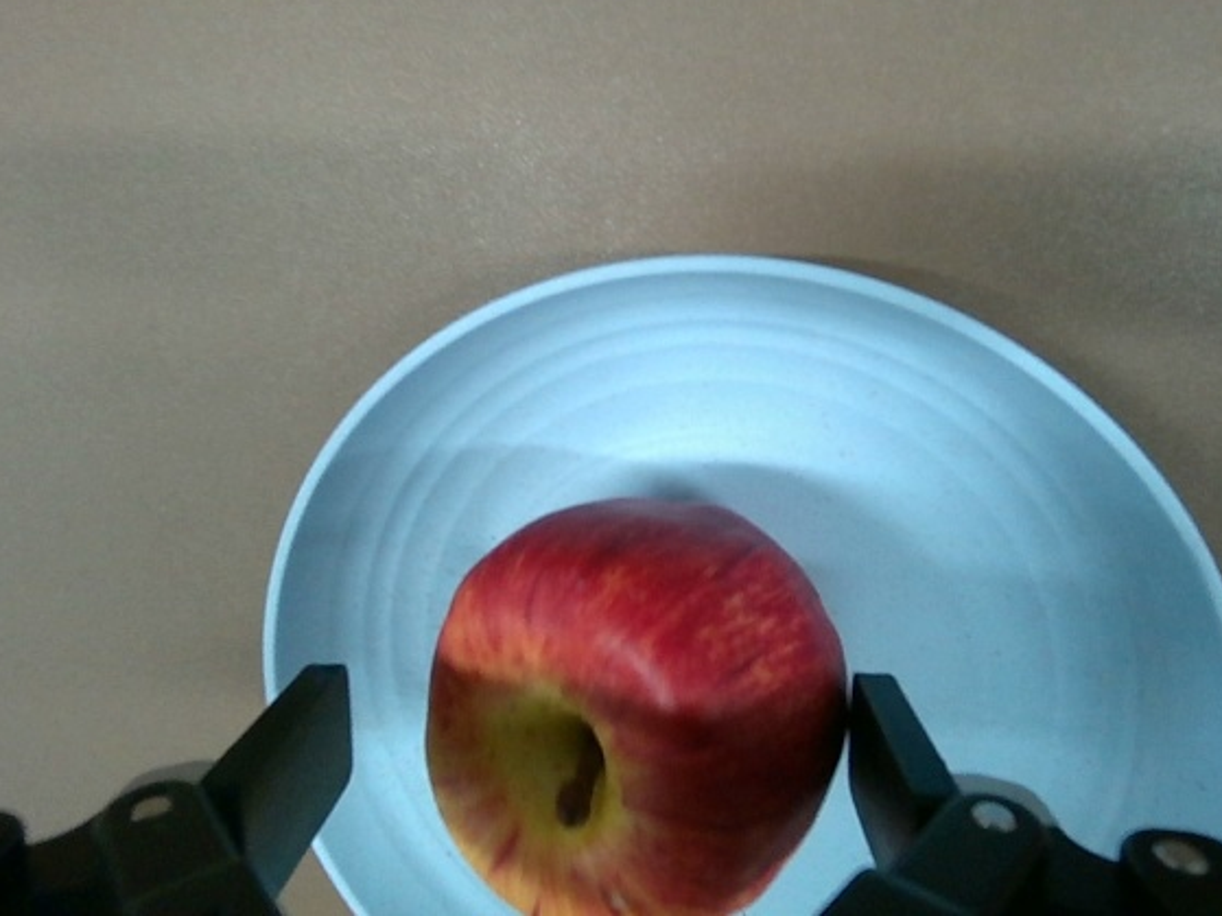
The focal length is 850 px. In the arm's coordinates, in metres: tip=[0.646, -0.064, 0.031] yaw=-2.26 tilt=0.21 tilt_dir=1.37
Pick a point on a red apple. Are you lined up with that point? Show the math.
Red apple: at (637, 709)
Spot straight below the gripper: (600, 721)
Error right in the image ~ 0.013 m
Error up in the image ~ 0.021 m
Image right, in the arm's axes = (cos(yaw), sin(yaw)) = (cos(-2.26), sin(-2.26)) = (-0.636, -0.772)
Image up, in the arm's axes = (-sin(yaw), cos(yaw)) = (0.772, -0.636)
Move = error right * image right + error up * image up = 0.013 * (-0.636, -0.772) + 0.021 * (0.772, -0.636) = (0.008, -0.023) m
New position = tip + move = (0.646, -0.064) + (0.008, -0.023) = (0.654, -0.087) m
Distance to move = sqrt(0.008**2 + (-0.023)**2) = 0.024 m
Lined up (within 0.02 m)? 0.024 >= 0.02, so no
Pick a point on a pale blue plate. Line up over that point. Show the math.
Pale blue plate: at (976, 455)
Spot straight below the gripper: (600, 721)
Error right in the image ~ 0.070 m
Error up in the image ~ 0.050 m
Image right, in the arm's axes = (cos(yaw), sin(yaw)) = (cos(-2.26), sin(-2.26)) = (-0.636, -0.772)
Image up, in the arm's axes = (-sin(yaw), cos(yaw)) = (0.772, -0.636)
Move = error right * image right + error up * image up = 0.070 * (-0.636, -0.772) + 0.050 * (0.772, -0.636) = (-0.006, -0.086) m
New position = tip + move = (0.646, -0.064) + (-0.006, -0.086) = (0.640, -0.150) m
Distance to move = sqrt((-0.006)**2 + (-0.086)**2) = 0.086 m
Lined up to begin with (within 0.02 m)? 0.086 >= 0.02, so no
